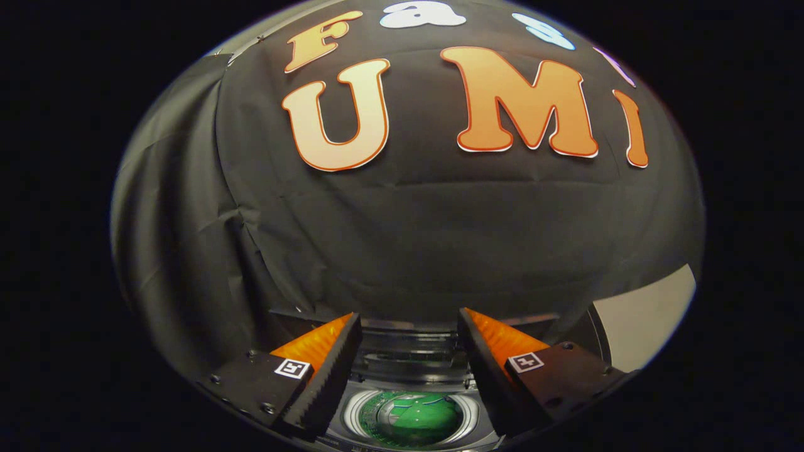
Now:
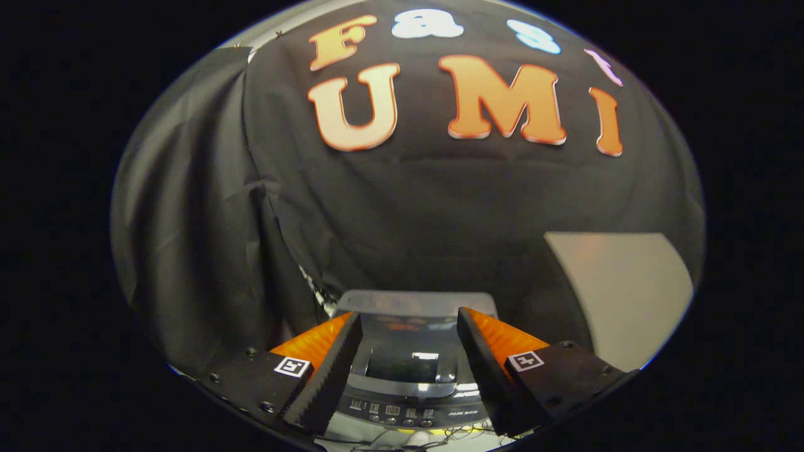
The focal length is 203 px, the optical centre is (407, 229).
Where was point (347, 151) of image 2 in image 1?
[330, 172]
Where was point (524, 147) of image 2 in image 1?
[551, 163]
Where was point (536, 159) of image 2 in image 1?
[564, 178]
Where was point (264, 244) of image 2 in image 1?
[248, 279]
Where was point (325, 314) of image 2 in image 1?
hidden
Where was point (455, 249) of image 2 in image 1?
[466, 286]
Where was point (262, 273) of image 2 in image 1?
[250, 309]
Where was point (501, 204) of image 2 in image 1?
[522, 235]
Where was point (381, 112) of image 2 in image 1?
[368, 121]
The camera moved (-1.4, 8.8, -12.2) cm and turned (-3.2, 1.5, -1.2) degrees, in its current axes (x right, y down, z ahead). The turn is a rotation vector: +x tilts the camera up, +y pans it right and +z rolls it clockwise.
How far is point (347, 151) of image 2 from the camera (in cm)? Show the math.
Match in image 1: (330, 172)
Lens distortion: too large to triangulate
Estimated depth ≈ 58.5 cm
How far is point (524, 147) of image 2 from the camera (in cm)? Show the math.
Match in image 1: (551, 163)
Lens distortion: too large to triangulate
Estimated depth ≈ 47.6 cm
